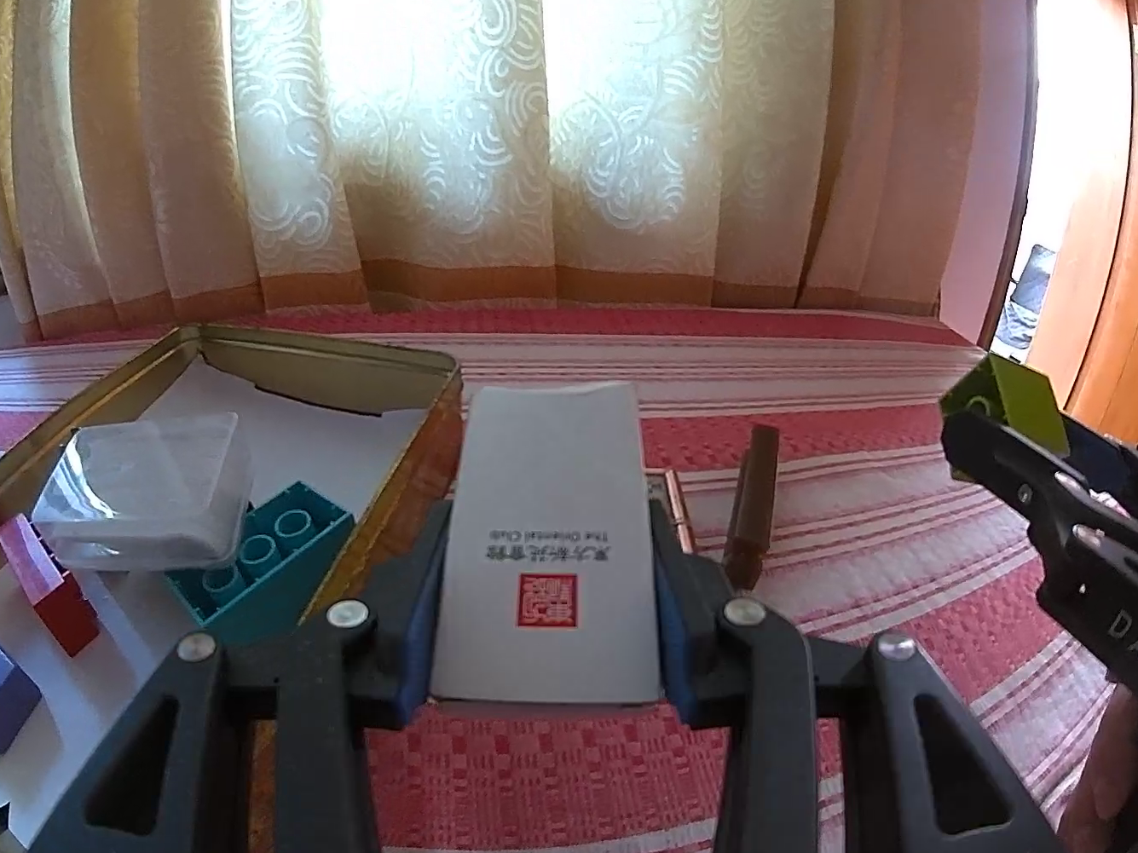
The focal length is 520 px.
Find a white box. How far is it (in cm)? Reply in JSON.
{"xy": [548, 579], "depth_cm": 9.2}
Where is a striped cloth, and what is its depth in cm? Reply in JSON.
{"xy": [515, 813], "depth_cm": 11.5}
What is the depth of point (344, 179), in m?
0.379
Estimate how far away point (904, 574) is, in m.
0.197
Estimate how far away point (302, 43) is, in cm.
28.5
